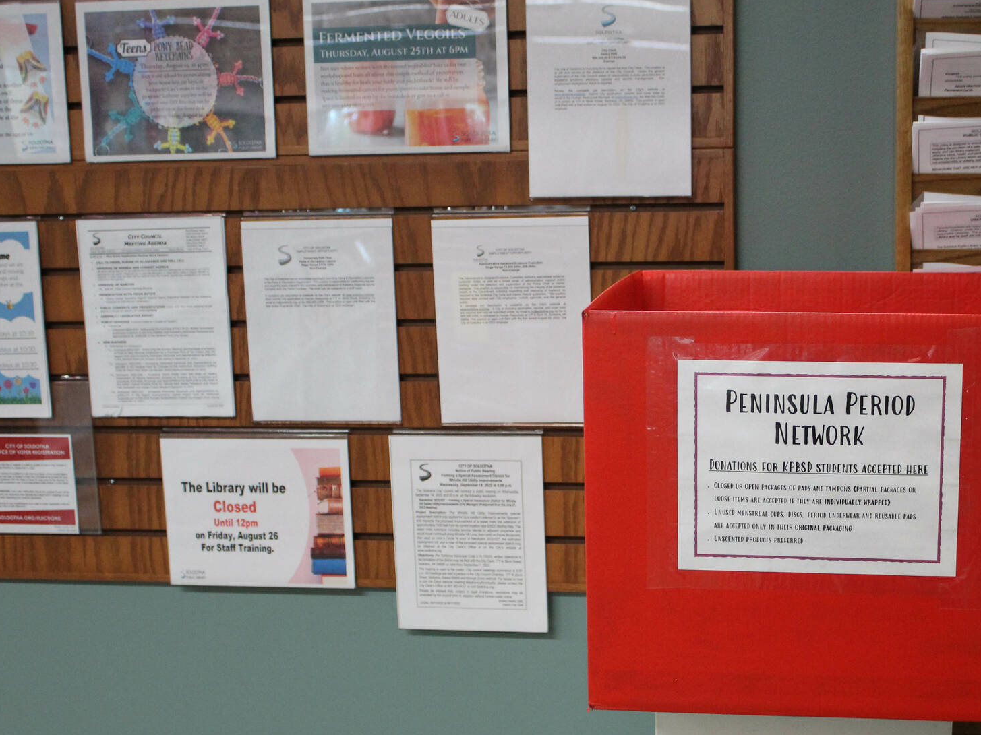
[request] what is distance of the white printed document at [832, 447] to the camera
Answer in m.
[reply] Approximately 1.093 m
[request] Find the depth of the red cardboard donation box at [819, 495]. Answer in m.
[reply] Approximately 1.100 m
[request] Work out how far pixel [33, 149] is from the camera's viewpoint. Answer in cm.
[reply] Approximately 186.9 cm
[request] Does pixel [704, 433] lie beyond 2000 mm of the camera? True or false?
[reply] False
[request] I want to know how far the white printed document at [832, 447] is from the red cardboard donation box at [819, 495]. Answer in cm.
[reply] Approximately 4.9 cm
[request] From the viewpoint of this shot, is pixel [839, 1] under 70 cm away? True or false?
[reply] False
